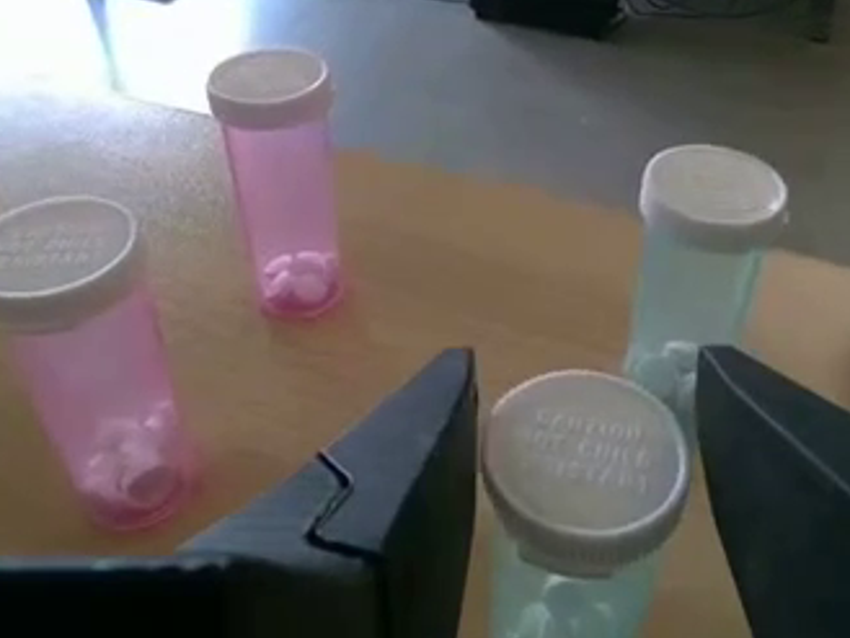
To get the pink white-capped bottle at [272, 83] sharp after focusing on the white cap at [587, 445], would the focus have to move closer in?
No
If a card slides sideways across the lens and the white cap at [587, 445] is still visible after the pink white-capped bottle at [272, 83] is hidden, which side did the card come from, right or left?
Left
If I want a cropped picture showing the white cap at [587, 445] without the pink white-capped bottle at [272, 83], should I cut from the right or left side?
Left
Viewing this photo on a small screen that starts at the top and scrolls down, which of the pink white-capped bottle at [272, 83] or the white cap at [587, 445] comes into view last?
The white cap
